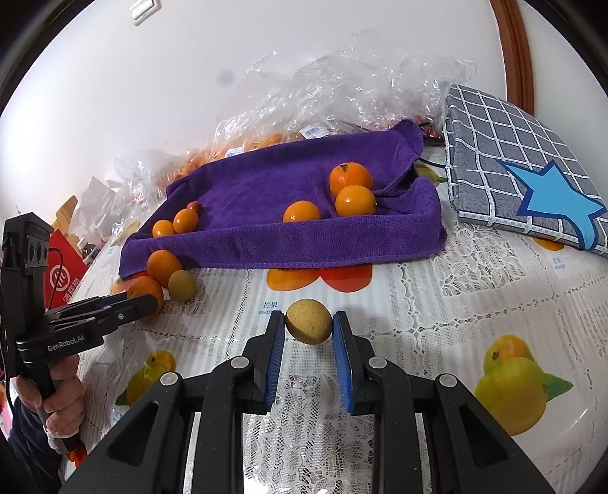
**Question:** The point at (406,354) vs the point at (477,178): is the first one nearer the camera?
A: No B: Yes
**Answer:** B

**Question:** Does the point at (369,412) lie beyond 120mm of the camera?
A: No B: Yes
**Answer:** A

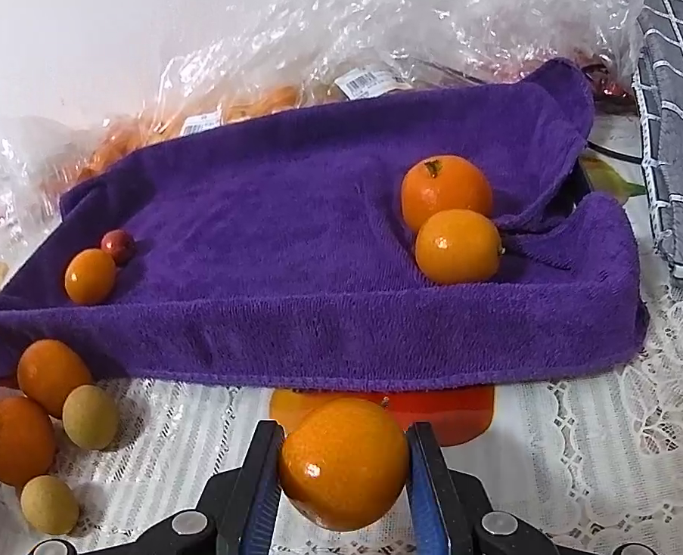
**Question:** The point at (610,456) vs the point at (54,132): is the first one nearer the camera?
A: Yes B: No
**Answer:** A

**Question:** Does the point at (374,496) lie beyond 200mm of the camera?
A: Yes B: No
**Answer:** B

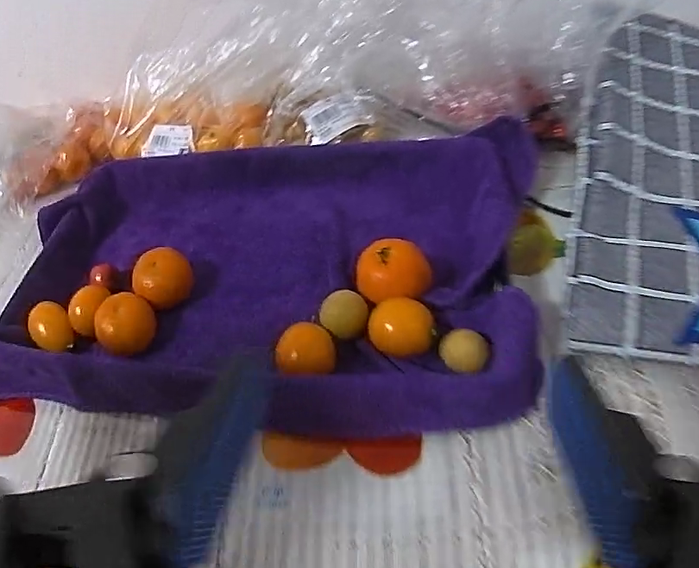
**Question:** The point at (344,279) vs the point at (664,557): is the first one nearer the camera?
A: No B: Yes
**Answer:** A

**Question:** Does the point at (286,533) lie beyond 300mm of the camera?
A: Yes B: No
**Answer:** B

